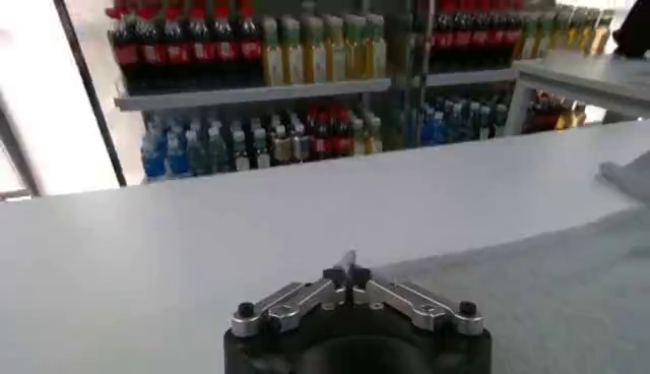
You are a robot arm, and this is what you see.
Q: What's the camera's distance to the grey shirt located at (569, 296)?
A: ~0.235 meters
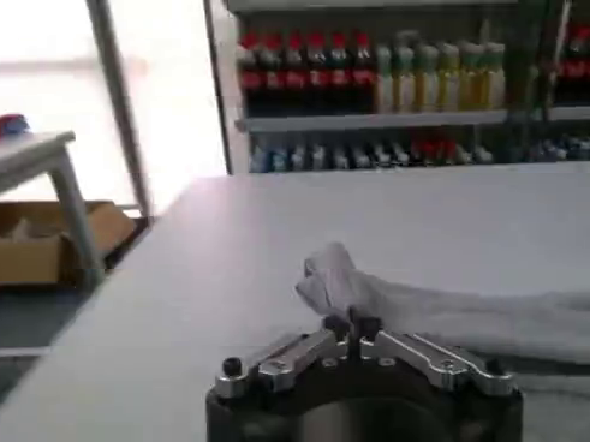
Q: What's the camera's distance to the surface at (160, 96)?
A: ~1.937 meters
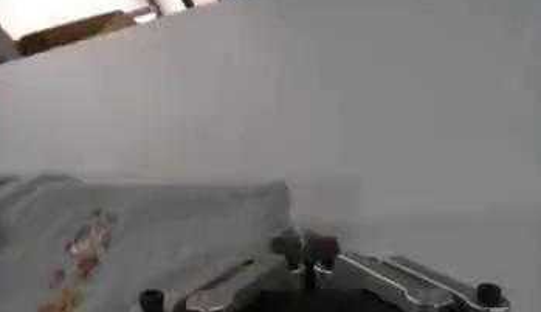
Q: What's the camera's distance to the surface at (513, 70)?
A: ~0.281 meters
